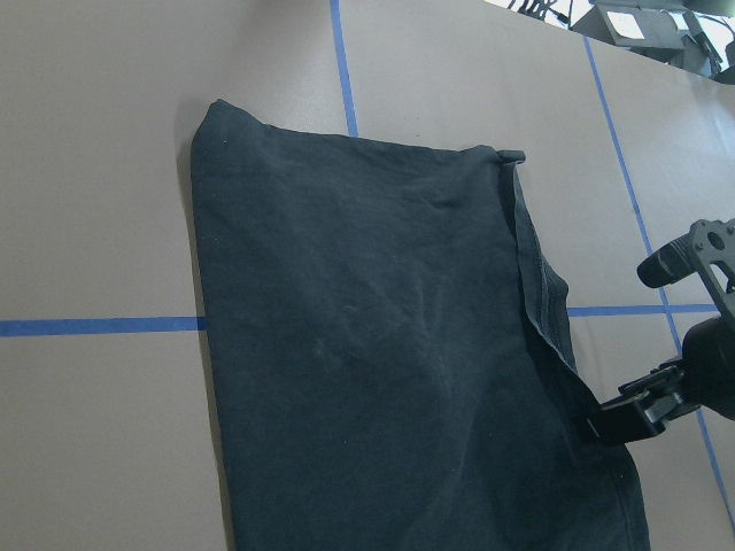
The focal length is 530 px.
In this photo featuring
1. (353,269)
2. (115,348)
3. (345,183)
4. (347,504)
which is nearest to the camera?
(115,348)

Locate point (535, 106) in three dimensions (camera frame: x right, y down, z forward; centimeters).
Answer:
(20.3, -20.9, 64.7)

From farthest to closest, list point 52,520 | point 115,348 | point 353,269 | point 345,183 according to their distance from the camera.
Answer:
point 345,183 → point 353,269 → point 115,348 → point 52,520

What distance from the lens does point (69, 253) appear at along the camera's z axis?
348 mm

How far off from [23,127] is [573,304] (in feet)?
1.679

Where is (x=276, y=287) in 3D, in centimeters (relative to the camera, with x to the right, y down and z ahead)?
(-6.8, 0.7, 39.2)

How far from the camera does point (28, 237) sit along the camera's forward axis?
34.0 centimetres

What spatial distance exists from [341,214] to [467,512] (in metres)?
0.260

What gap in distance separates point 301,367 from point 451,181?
0.829 ft

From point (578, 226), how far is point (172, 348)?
0.462 m

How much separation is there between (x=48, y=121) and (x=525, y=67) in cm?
53.2

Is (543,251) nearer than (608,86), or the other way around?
(543,251)

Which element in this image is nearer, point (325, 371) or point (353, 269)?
point (325, 371)

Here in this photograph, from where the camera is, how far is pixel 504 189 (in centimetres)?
55.8

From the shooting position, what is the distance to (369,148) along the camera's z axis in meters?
0.496

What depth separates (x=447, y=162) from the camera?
540 millimetres

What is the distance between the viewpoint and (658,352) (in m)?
0.607

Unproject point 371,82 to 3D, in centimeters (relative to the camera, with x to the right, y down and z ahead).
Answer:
(0.3, -19.5, 52.9)

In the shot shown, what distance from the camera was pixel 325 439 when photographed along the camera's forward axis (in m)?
0.382

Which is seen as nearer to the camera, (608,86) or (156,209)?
(156,209)

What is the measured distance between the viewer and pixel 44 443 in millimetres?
309

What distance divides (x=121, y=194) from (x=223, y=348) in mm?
131

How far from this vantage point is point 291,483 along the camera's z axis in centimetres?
36.3
